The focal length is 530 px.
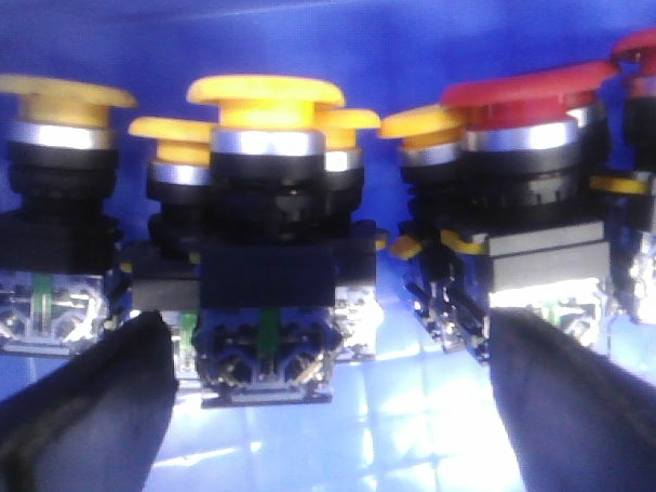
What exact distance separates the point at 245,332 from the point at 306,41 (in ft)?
0.33

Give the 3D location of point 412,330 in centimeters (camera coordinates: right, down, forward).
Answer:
(3.1, 3.1, 19.4)

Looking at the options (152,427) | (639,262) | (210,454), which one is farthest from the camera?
(210,454)

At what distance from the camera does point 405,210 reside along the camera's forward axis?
0.18 m

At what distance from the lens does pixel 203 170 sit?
146 millimetres

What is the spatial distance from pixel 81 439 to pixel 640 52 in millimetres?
155

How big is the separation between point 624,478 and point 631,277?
0.08 meters

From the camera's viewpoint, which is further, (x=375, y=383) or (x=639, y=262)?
(x=375, y=383)

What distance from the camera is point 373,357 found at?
16.6 cm

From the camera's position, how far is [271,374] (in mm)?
130

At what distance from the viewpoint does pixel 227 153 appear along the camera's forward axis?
0.12 metres

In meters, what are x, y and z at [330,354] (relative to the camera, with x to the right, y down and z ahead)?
(0.001, 0.027, 0.132)

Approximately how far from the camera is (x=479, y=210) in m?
0.14

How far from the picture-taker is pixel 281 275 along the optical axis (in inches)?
5.00

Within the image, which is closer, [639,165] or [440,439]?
[639,165]

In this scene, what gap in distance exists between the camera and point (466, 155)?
5.50 inches

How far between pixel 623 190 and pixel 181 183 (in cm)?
11.8

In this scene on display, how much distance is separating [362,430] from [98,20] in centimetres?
16.4

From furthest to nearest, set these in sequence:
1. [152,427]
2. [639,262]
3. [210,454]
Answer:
[210,454] > [639,262] > [152,427]

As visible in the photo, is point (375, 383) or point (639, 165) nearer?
point (639, 165)

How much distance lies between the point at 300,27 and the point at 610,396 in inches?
5.56

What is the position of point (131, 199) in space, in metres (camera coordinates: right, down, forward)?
(-0.064, -0.015, 0.174)

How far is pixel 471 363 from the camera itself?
0.20m
